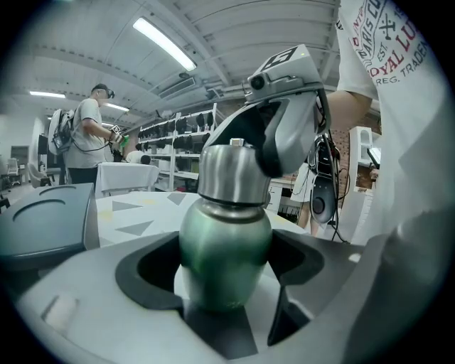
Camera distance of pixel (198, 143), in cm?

I'd estimate 226.7cm.

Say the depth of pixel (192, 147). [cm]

Depth: 220.7cm.

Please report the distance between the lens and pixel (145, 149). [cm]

I'd estimate 277.8cm.

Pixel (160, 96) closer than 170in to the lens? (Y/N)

Y

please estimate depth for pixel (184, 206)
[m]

Somewhere near 0.322m.

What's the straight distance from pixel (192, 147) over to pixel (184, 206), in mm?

About 2112mm, straight-line.

